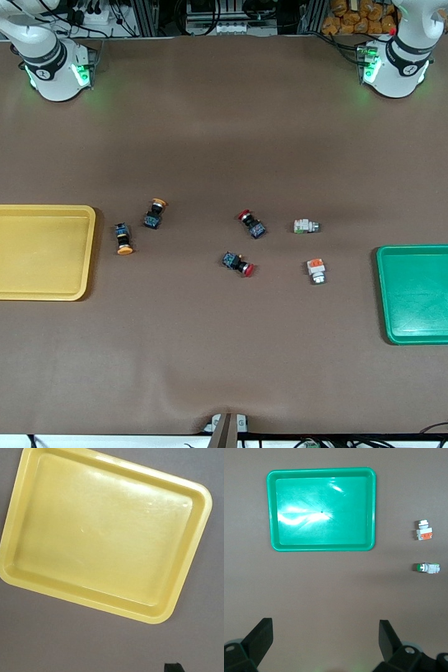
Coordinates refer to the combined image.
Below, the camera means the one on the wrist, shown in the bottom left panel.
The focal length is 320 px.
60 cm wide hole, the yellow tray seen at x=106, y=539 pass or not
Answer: Yes
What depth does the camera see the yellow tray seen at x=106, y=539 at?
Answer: I'd estimate 57.9 cm.
